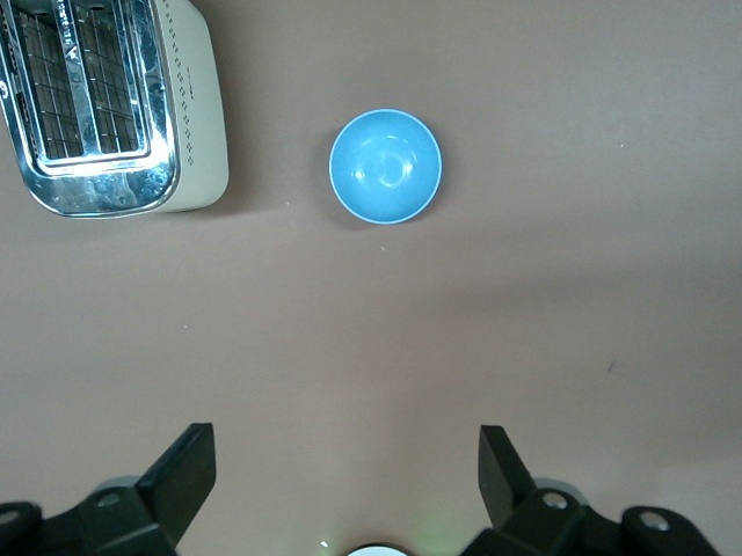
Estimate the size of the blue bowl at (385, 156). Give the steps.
True span ≈ 13.9 cm
Opposite edges: (385, 109), (385, 224)
Span in pixels = 224 - 109 = 115 px
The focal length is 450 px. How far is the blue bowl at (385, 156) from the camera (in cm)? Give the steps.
Distance = focal length * true span / span in pixels = 450 * 13.9 / 115 = 54.4 cm
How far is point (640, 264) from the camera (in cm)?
61.1
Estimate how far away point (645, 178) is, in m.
0.59
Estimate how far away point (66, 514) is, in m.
0.11
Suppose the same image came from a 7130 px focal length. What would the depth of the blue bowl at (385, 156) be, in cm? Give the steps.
Distance = focal length * true span / span in pixels = 7130 * 13.9 / 115 = 861.8 cm
